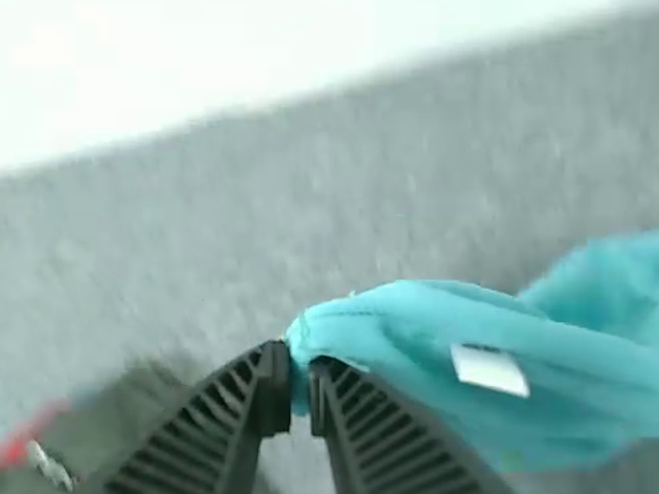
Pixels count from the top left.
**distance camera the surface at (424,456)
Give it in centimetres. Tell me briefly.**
The depth is 9.4 cm.

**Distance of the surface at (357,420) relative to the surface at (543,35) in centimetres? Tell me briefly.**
About 35.1 cm apart.

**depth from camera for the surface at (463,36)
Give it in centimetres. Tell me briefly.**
Maybe 39.8 cm.

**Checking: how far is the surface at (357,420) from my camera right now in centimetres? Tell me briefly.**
About 10.8 cm.

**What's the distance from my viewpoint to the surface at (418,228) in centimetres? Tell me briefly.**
35.4 cm.

